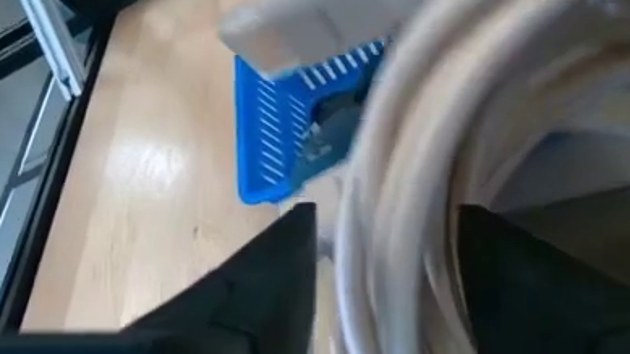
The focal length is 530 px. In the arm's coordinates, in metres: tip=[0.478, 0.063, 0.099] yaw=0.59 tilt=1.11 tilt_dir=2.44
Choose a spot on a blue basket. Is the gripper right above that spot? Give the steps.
Blue basket: at (274, 101)
Going straight down, the gripper lands at: (394, 225)
Error right in the picture ≈ -0.090 m
Error up in the picture ≈ 0.130 m
Picture right, in the arm's axes = (cos(yaw), sin(yaw)) = (cos(0.59), sin(0.59)) = (0.831, 0.556)
Picture up, in the arm's axes = (-sin(yaw), cos(yaw)) = (-0.556, 0.831)
Move = error right · picture right + error up · picture up = -0.090 · (0.831, 0.556) + 0.130 · (-0.556, 0.831) = (-0.147, 0.058) m
Target = tip + move = (0.478, 0.063) + (-0.147, 0.058) = (0.331, 0.121) m
Distance to move = √((-0.147)² + 0.058²) = 0.158 m
Lined up (within 0.02 m)? 0.158 ≥ 0.02, so no
